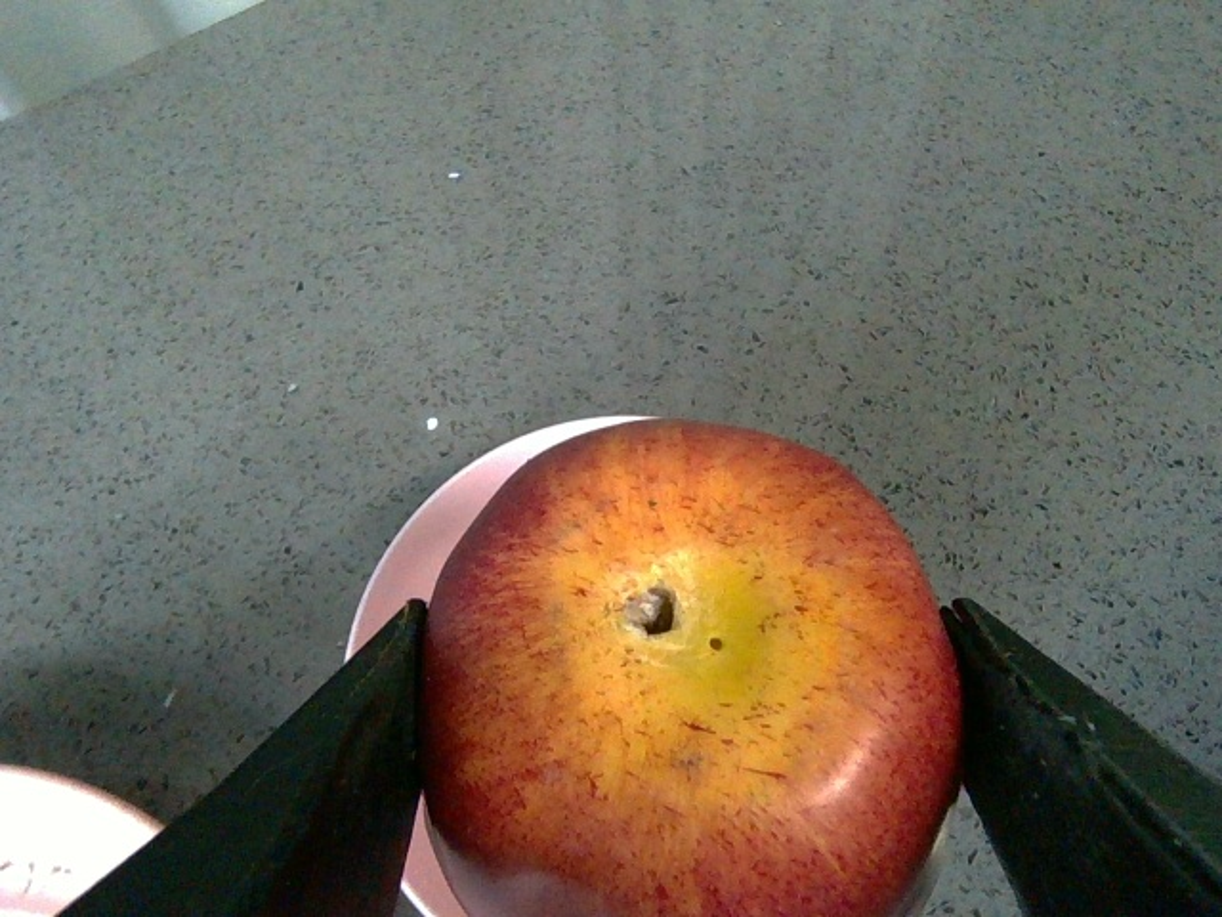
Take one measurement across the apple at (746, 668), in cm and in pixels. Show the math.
Real span ≈ 5.9 cm
Opposite edges: (424, 668), (955, 668)
Span in pixels = 955 − 424 = 531 px
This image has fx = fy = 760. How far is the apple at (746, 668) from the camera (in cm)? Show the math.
Depth = focal length × real span ÷ span in pixels = 760 × 5.9 ÷ 531 = 8.4 cm
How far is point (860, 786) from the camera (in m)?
0.074
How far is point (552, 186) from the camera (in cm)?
29.2
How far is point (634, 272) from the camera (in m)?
0.268
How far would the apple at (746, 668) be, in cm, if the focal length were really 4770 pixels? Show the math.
Depth = focal length × real span ÷ span in pixels = 4770 × 5.9 ÷ 531 = 53.0 cm
